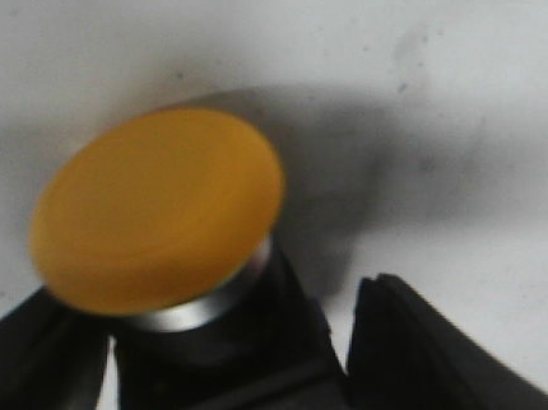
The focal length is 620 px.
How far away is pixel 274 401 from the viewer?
0.348 feet

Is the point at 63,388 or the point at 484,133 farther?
the point at 484,133

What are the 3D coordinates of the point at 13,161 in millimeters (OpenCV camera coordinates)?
(-41, -7, 96)

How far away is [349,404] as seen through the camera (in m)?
0.113

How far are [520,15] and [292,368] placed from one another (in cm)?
7.0

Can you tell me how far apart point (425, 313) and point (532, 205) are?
50 millimetres

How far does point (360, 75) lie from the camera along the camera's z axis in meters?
0.105

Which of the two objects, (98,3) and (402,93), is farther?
(402,93)

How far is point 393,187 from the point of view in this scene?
0.121 m

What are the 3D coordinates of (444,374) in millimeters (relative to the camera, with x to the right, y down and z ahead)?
(23, 23, 87)

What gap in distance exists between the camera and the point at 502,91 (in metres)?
0.115

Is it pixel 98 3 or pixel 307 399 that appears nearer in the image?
pixel 98 3

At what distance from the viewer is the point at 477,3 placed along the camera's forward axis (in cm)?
10.3

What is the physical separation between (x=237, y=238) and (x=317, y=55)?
34mm

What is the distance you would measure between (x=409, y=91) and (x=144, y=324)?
59 mm

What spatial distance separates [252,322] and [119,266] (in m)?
0.026

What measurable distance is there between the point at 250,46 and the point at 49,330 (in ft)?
0.170

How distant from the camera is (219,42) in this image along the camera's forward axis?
0.094 metres

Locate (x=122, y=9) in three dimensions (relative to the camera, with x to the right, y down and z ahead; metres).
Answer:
(-0.022, -0.028, 0.088)

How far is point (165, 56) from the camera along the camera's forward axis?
93 millimetres

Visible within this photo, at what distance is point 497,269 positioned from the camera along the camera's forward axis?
144 mm
